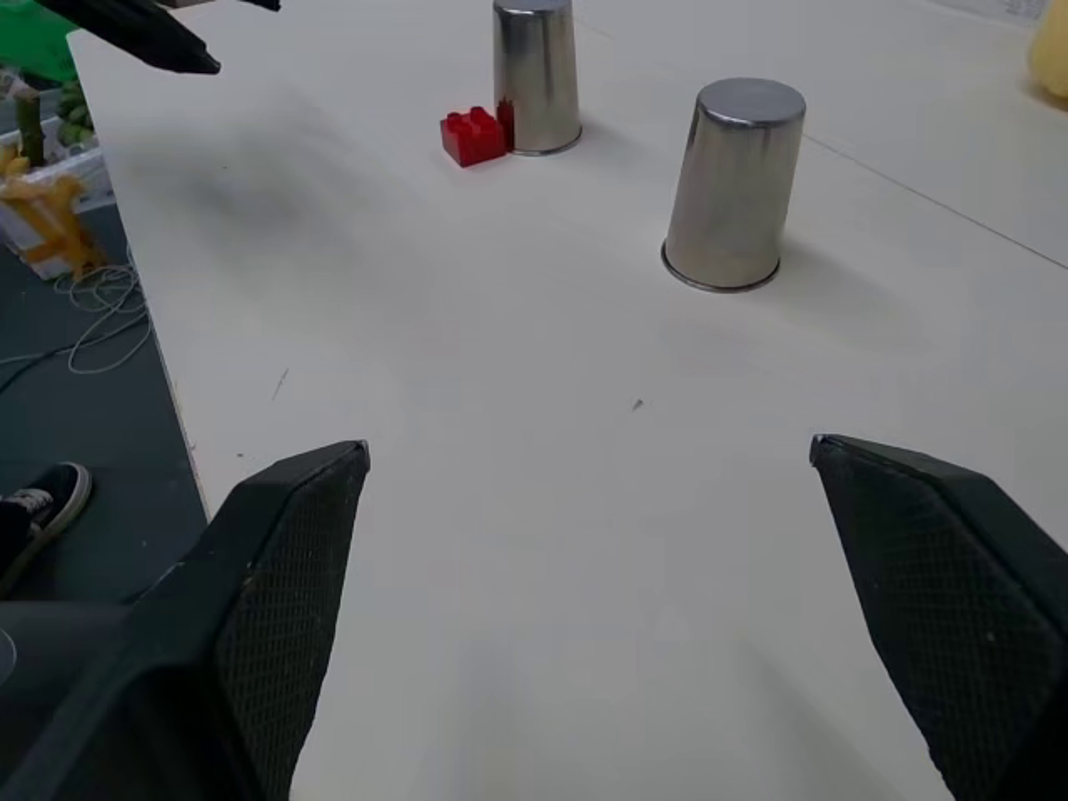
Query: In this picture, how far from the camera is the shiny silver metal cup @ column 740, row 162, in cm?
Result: Somewhere near 26 cm.
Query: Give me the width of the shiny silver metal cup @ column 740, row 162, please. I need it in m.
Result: I'd say 0.05 m.
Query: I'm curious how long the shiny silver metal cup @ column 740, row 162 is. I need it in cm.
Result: About 9 cm, I think.
